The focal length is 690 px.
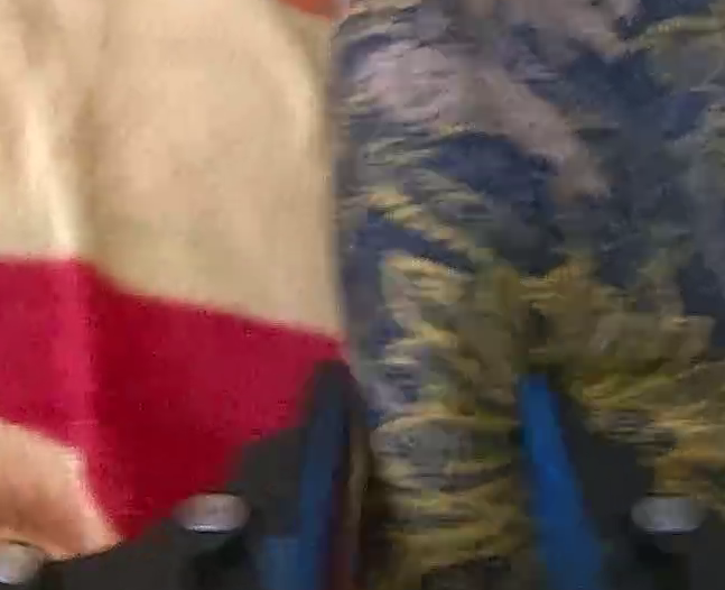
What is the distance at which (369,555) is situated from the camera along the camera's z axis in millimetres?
105

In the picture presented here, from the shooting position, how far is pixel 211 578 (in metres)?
0.07

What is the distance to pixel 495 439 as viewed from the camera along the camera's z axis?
10.8 cm

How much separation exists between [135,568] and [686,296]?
0.404 feet

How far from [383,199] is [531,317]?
0.112 ft

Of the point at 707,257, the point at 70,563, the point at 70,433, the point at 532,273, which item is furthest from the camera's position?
the point at 707,257

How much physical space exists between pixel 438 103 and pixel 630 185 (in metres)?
0.05

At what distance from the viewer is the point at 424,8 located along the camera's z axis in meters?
0.13

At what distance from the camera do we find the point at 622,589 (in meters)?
0.07

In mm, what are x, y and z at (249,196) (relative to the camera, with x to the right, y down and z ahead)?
(-22, -18, 130)

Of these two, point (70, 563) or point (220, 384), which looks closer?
point (70, 563)

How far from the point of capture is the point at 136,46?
12.9 centimetres

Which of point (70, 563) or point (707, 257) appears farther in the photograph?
point (707, 257)

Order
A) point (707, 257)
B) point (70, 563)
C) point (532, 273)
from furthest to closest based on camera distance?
point (707, 257)
point (532, 273)
point (70, 563)

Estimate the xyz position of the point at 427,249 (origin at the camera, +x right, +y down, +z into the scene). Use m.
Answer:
(0.011, -0.007, 0.113)

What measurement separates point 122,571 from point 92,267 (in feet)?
0.18

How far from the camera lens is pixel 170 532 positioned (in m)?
0.08

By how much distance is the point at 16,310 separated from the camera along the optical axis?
10.4 cm

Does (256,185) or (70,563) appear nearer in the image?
(70,563)

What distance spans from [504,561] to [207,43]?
116 millimetres

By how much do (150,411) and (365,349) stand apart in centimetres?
3.7

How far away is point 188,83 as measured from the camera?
13.2cm

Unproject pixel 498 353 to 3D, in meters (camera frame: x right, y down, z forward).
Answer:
(0.022, 0.010, 0.113)
